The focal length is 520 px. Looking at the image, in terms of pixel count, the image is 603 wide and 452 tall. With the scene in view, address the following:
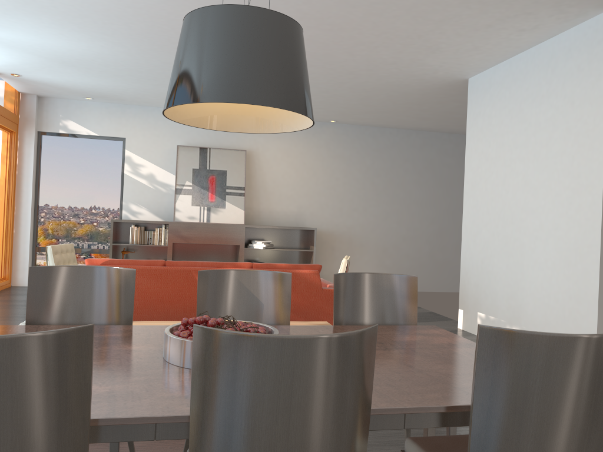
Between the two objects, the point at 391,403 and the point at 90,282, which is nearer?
the point at 391,403

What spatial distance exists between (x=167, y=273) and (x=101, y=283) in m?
1.91

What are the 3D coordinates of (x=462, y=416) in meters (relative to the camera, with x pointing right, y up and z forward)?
(0.48, -0.58, 1.55)

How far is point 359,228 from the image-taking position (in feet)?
32.6

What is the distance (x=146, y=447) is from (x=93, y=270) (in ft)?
3.26

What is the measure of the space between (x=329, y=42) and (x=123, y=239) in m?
5.20

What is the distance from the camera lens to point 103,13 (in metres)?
5.00

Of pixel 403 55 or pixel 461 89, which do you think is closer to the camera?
pixel 403 55

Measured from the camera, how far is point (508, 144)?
5.71m

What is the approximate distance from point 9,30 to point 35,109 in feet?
10.7

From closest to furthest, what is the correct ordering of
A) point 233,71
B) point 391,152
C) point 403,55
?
point 233,71 → point 403,55 → point 391,152

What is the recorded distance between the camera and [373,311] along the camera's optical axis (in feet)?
9.42

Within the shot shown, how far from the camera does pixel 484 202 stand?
612 cm

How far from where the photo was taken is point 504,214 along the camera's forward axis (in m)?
5.72

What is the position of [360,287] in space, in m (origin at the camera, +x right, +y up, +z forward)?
(0.33, -0.36, 2.87)

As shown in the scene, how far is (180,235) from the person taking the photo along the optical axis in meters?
8.56

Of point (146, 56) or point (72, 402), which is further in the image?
point (146, 56)

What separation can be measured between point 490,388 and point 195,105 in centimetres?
151

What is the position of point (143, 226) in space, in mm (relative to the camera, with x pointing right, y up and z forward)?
(-2577, -89, 8541)

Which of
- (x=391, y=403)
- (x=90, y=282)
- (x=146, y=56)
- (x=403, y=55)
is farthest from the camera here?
(x=146, y=56)

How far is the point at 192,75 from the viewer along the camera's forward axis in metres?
1.75

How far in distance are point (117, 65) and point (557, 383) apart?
6595mm

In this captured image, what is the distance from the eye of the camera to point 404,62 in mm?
6042
